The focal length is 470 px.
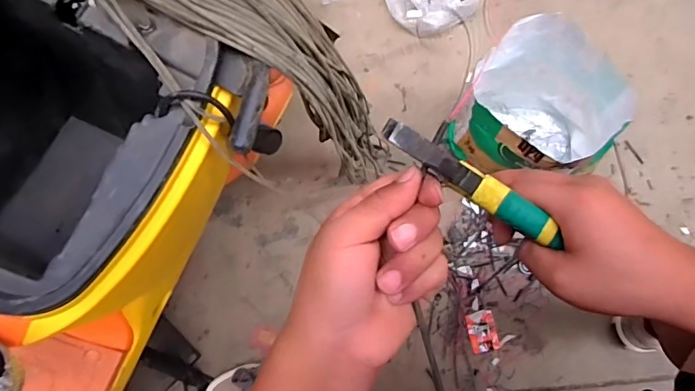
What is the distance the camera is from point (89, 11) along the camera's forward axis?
0.41 meters

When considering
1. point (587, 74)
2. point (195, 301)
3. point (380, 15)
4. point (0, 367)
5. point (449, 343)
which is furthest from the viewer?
point (380, 15)

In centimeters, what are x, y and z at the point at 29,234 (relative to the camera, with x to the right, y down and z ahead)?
(-38.6, 4.9, 63.1)

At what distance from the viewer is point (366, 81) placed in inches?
40.25

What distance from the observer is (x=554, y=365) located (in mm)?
784

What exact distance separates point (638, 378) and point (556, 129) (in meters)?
0.47

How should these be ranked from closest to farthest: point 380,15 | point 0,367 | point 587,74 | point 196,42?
point 0,367 < point 196,42 < point 587,74 < point 380,15

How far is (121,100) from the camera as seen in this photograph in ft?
1.74

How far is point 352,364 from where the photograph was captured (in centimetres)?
26.9

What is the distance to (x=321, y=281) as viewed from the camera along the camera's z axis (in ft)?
0.85

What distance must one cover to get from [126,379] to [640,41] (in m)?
1.11

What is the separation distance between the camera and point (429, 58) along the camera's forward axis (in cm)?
99.1

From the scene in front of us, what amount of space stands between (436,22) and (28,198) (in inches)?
30.35

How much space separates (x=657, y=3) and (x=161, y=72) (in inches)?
39.87

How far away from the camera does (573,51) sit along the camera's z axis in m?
0.71

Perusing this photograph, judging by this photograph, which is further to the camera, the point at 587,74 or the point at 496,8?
the point at 496,8

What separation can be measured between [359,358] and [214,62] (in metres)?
0.27

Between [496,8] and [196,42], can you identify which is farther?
[496,8]

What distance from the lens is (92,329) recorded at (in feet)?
2.16

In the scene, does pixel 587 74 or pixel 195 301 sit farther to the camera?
pixel 195 301

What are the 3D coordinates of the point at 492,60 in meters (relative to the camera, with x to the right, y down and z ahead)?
(0.238, -0.220, 0.747)

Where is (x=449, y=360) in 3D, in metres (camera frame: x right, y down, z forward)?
(0.187, 0.302, 0.830)

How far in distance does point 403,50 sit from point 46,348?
79.9 centimetres
